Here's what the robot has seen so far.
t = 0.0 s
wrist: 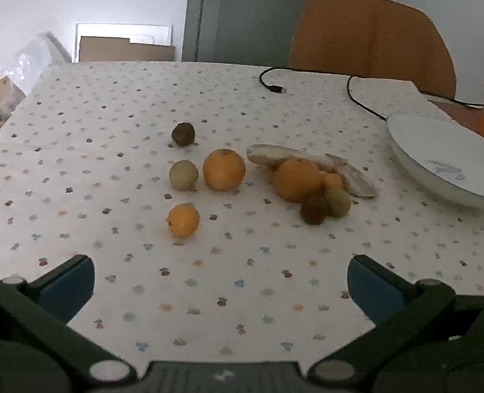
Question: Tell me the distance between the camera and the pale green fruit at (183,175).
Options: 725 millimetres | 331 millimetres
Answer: 331 millimetres

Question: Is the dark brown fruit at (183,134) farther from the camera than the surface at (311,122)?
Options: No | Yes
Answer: No

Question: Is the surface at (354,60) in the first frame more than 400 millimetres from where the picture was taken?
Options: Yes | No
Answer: Yes

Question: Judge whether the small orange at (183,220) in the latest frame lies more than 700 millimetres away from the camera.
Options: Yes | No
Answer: No

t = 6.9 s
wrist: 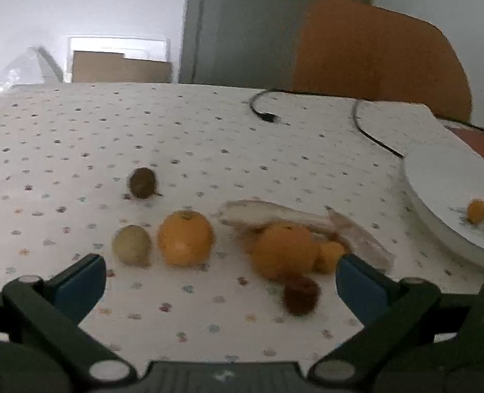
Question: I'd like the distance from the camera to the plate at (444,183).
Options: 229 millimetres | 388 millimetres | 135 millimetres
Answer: 388 millimetres

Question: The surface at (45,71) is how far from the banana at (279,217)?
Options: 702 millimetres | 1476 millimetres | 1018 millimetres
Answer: 1476 millimetres

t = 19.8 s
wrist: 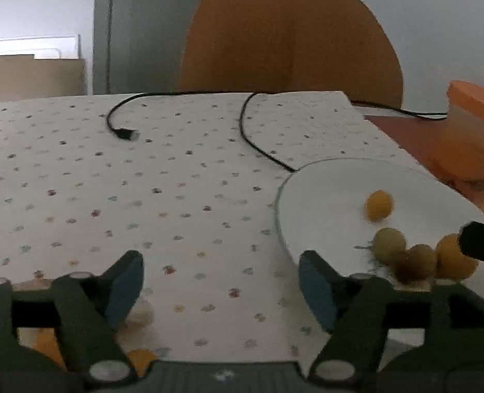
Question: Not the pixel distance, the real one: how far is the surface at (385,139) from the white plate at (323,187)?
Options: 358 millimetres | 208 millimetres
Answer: 208 millimetres

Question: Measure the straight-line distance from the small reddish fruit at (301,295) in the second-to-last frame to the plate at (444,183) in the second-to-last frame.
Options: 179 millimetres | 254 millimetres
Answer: 254 millimetres

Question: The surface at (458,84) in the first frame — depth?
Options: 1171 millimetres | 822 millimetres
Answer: 1171 millimetres

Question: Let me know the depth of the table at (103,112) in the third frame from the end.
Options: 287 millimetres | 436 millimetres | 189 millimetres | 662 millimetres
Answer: 436 millimetres

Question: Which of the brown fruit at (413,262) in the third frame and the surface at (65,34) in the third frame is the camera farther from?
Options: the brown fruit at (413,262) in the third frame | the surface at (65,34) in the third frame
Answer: the surface at (65,34) in the third frame

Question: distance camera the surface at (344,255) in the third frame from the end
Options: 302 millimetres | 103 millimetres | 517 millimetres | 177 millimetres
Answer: 302 millimetres

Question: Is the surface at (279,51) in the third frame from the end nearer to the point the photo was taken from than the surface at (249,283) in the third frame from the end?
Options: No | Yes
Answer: No

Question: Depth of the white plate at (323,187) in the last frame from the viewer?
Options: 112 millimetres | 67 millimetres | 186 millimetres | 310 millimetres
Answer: 310 millimetres

